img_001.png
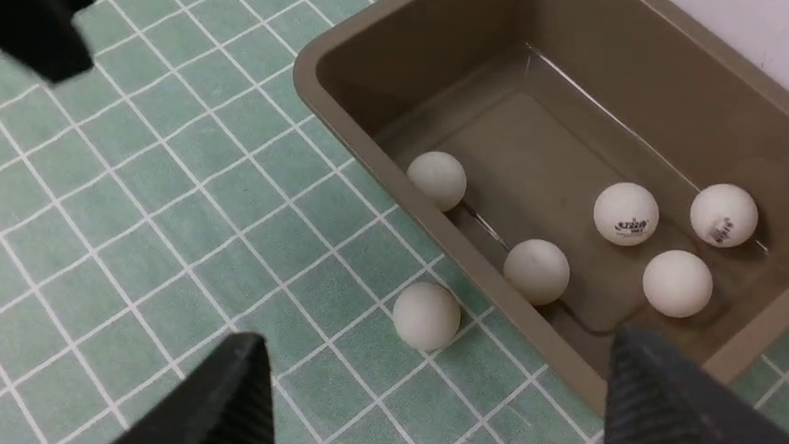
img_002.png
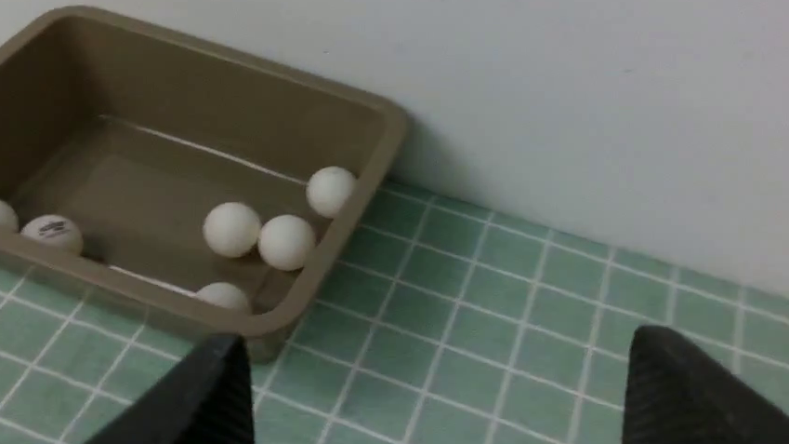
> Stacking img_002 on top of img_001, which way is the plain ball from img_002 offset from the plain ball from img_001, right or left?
left
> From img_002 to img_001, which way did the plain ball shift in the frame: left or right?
right
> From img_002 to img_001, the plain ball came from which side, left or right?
left
